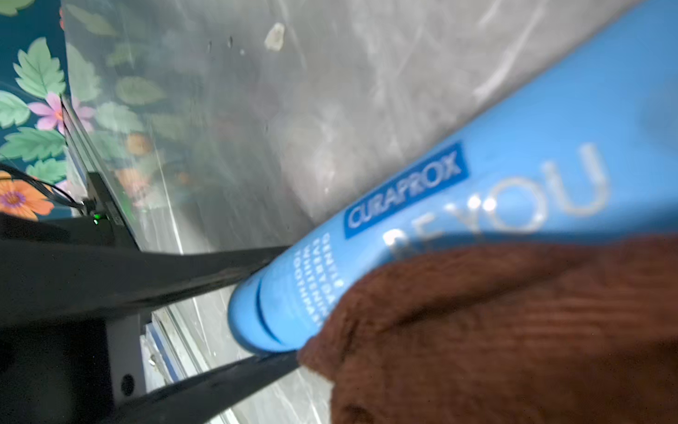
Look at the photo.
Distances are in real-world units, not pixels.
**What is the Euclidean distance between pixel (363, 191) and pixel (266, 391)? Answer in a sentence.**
A string stretched from pixel (363, 191) to pixel (266, 391) would measure 0.122 m.

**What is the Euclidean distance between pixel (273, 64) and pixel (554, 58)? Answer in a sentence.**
A string stretched from pixel (273, 64) to pixel (554, 58) would measure 0.097 m.

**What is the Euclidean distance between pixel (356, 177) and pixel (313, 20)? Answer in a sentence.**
A string stretched from pixel (356, 177) to pixel (313, 20) would measure 0.050 m.

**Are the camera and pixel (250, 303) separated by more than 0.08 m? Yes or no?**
yes

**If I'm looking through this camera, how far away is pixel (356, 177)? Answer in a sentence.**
Pixel (356, 177) lies at roughly 0.098 m from the camera.

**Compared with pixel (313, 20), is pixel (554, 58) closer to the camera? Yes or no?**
yes

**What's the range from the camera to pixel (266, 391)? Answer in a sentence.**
The camera sees pixel (266, 391) at a depth of 0.164 m.

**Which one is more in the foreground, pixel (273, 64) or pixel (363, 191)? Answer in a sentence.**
Between pixel (273, 64) and pixel (363, 191), the one more in the foreground is pixel (363, 191).

